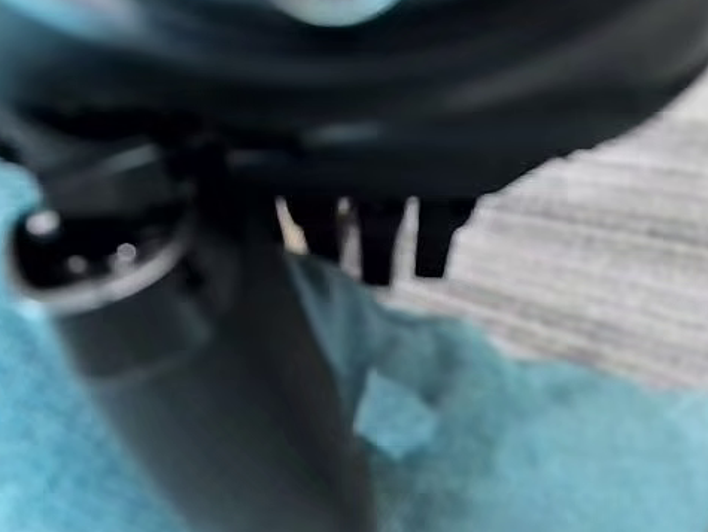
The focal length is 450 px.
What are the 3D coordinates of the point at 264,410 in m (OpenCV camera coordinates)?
(-0.015, 0.024, 0.073)

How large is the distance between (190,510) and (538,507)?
0.100 meters

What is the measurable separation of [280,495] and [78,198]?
0.191ft

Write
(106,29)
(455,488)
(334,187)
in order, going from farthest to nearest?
(455,488)
(334,187)
(106,29)

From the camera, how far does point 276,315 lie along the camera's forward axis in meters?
0.074

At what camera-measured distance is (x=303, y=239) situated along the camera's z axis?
0.116 meters

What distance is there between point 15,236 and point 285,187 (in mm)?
36

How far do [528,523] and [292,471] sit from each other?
82 millimetres

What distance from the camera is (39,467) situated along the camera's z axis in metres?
0.080

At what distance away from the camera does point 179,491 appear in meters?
0.072

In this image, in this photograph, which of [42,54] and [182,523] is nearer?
[42,54]

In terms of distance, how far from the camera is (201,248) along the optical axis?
6.2 centimetres

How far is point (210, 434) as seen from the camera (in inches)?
2.74

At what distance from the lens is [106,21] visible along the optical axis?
0.046 m

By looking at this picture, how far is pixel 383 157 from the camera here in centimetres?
6.0

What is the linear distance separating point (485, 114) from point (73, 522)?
0.095 m

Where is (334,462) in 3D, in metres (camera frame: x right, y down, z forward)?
(-0.004, 0.038, 0.086)

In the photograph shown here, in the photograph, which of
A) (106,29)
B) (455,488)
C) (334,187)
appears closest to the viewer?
(106,29)

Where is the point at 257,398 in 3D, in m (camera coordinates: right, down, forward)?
(-0.016, 0.021, 0.072)

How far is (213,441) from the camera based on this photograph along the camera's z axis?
0.230ft

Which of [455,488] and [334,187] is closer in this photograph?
[334,187]

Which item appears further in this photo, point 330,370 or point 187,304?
point 330,370
